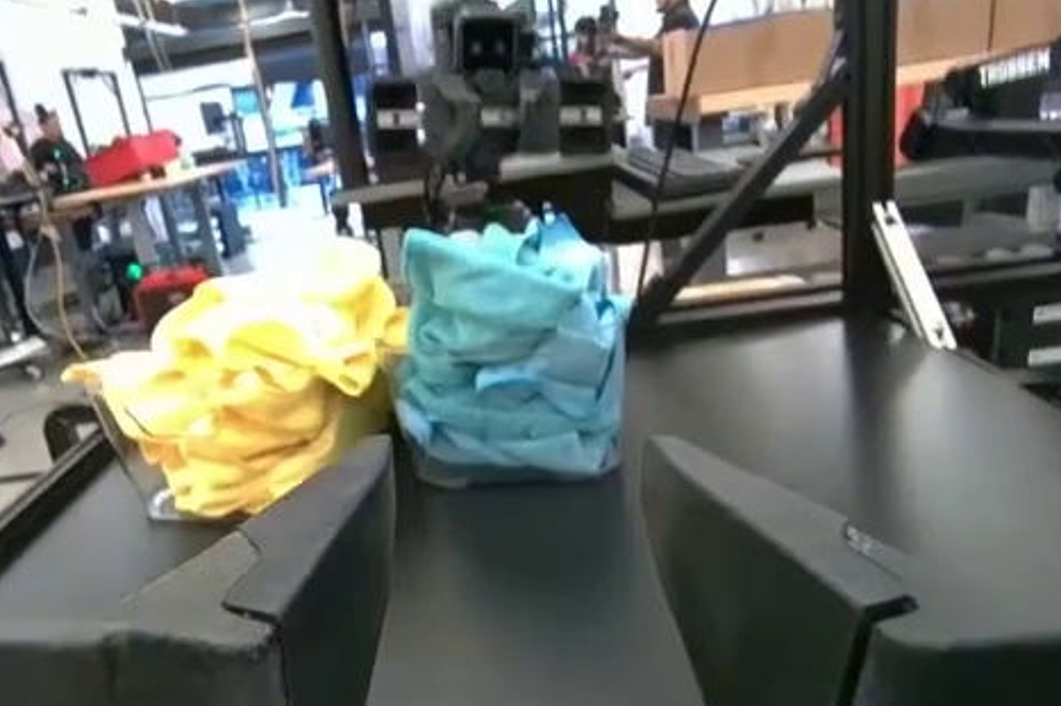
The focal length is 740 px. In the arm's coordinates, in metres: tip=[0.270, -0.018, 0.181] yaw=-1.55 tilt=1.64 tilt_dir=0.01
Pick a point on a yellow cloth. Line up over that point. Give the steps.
Yellow cloth: pixel (248, 396)
Going straight down, the gripper lands: below the picture
Gap right in the picture ≈ -0.154 m
Gap up in the picture ≈ 0.340 m
Picture right, in the arm's axes = (cos(yaw), sin(yaw)) = (cos(-1.55), sin(-1.55)) = (0.021, -1.000)
Picture up, in the arm's axes = (-sin(yaw), cos(yaw)) = (1.000, 0.021)
Move = gap right * picture right + gap up * picture up = -0.154 * (0.021, -1.000) + 0.340 * (1.000, 0.021) = (0.337, 0.161) m
Goal = tip + move = (0.270, -0.018) + (0.337, 0.161) = (0.607, 0.143) m
Length of the move = sqrt(0.337^2 + 0.161^2) = 0.373 m
Lined up before moving (within 0.02 m)? 0.373 >= 0.02, so no
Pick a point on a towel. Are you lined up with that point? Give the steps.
Towel: pixel (510, 371)
Going straight down, the gripper lands: below the picture
Gap right in the picture ≈ 0.011 m
Gap up in the picture ≈ 0.336 m
Picture right, in the arm's axes = (cos(yaw), sin(yaw)) = (cos(-1.55), sin(-1.55)) = (0.021, -1.000)
Picture up, in the arm's axes = (-sin(yaw), cos(yaw)) = (1.000, 0.021)
Move = gap right * picture right + gap up * picture up = 0.011 * (0.021, -1.000) + 0.336 * (1.000, 0.021) = (0.336, -0.004) m
Goal = tip + move = (0.270, -0.018) + (0.336, -0.004) = (0.606, -0.022) m
Length of the move = sqrt(0.336^2 + (-0.004)^2) = 0.336 m
Lined up (within 0.02 m)? 0.336 >= 0.02, so no
